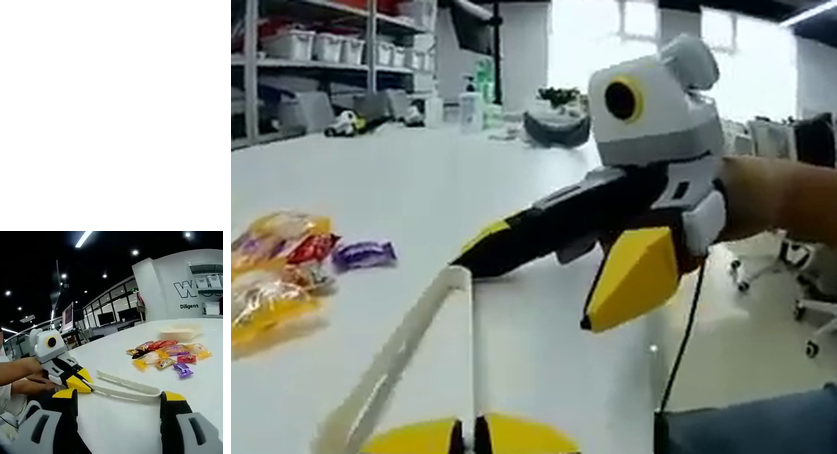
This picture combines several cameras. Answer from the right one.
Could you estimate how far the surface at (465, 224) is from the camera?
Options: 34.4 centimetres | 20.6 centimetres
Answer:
34.4 centimetres
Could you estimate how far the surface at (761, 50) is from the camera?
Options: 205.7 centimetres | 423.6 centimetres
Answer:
423.6 centimetres
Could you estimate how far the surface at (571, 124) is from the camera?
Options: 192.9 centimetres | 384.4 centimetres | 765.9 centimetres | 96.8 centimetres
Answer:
96.8 centimetres
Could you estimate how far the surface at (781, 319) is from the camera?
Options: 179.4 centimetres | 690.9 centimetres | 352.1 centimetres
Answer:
179.4 centimetres
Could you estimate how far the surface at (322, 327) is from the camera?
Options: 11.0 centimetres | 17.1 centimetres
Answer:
17.1 centimetres
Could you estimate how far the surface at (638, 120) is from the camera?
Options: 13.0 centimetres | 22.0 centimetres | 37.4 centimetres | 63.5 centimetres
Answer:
22.0 centimetres
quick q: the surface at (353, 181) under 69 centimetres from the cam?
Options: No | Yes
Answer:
Yes
